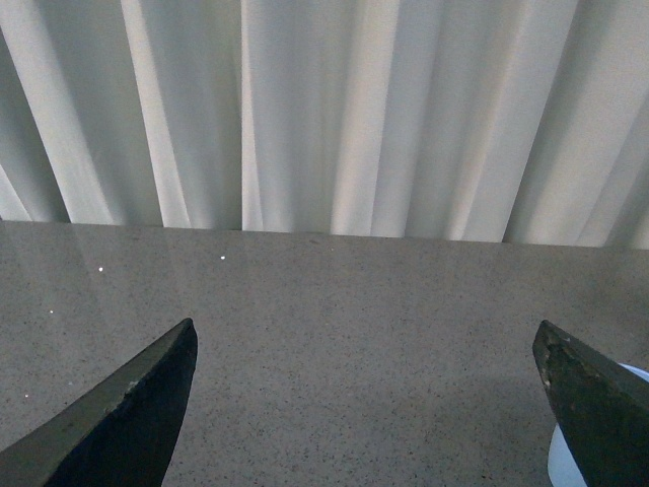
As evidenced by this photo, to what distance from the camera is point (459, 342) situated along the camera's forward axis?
47.0 centimetres

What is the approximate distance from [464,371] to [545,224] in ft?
1.148

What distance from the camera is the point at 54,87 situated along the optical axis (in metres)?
0.548

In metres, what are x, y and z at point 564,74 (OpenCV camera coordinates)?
(0.322, -0.234, 0.537)

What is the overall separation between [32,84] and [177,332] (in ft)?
2.076

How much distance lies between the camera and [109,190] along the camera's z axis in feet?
2.135

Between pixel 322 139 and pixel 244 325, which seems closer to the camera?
pixel 244 325

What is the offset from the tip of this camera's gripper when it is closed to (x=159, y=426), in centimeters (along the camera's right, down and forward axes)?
(-4.2, 1.4, -2.0)

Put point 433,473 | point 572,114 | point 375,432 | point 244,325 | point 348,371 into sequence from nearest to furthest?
point 433,473 < point 375,432 < point 348,371 < point 244,325 < point 572,114

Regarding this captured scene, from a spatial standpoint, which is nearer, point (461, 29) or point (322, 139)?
point (461, 29)

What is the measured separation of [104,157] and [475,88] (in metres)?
0.560

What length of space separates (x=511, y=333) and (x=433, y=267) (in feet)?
0.508

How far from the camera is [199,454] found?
344mm

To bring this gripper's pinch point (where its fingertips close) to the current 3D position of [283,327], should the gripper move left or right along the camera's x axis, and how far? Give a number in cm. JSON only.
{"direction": "left", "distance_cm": 5.7}

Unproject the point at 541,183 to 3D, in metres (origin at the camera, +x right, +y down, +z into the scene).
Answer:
(0.337, -0.103, 0.624)

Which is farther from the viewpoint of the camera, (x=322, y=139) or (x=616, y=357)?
(x=322, y=139)

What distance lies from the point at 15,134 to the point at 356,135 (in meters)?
0.520

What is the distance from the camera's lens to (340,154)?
0.615 meters

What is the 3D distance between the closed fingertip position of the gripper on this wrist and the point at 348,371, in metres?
0.344

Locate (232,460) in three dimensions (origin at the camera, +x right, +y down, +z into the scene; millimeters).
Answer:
(-77, 178, 340)

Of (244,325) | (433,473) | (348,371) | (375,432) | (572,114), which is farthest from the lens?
(572,114)

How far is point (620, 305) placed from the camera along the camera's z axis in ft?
1.762

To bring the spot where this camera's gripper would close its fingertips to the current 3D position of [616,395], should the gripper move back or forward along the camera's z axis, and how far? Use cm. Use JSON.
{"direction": "back", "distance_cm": 2.7}

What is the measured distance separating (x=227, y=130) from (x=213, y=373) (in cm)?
37.7

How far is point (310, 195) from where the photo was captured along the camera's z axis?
0.673 metres

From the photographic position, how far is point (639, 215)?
0.645 metres

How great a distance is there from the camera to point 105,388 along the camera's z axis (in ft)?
0.239
